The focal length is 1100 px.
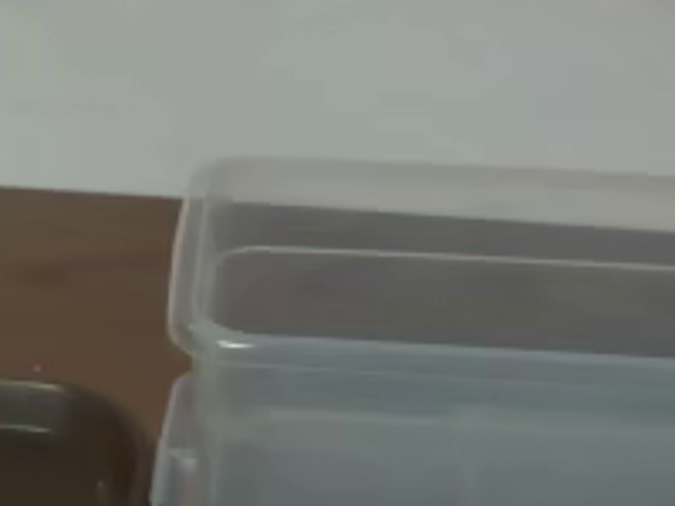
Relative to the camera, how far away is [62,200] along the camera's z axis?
608 millimetres

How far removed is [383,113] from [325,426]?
13.44 inches

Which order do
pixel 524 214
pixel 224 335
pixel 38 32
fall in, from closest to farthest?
1. pixel 224 335
2. pixel 524 214
3. pixel 38 32

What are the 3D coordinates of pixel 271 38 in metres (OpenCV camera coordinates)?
(-0.037, -0.112, 0.592)

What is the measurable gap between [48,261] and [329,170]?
0.198 metres

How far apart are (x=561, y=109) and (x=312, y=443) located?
1.197ft

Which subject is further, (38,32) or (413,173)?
(38,32)

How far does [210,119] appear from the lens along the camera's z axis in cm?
60.8

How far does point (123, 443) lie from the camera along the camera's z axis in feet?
1.291

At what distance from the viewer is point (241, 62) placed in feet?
1.957

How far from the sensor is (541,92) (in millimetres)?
611

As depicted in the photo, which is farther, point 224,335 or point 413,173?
point 413,173

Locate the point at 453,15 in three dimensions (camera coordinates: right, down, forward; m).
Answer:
(0.056, -0.120, 0.591)

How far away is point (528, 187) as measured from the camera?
0.404m

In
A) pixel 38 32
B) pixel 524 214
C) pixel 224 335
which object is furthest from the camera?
pixel 38 32

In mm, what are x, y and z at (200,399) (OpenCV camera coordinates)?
(-38, 40, 294)

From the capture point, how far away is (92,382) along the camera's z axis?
0.441 m

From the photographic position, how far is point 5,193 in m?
0.610

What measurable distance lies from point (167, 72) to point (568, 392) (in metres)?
0.364

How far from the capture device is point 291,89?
0.604 metres

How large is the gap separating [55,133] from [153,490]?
0.300 m

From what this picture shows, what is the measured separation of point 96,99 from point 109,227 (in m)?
0.074
